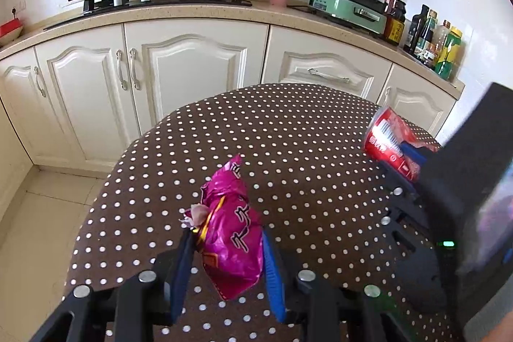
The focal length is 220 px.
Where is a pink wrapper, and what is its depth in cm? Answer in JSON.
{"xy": [230, 235], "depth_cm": 10.6}
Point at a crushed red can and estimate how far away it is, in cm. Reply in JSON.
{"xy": [387, 130], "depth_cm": 16.8}
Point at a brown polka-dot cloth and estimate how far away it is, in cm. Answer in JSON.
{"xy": [318, 192], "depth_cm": 17.7}
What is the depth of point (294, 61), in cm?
54.2
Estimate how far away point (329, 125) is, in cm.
24.7
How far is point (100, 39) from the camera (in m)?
0.50
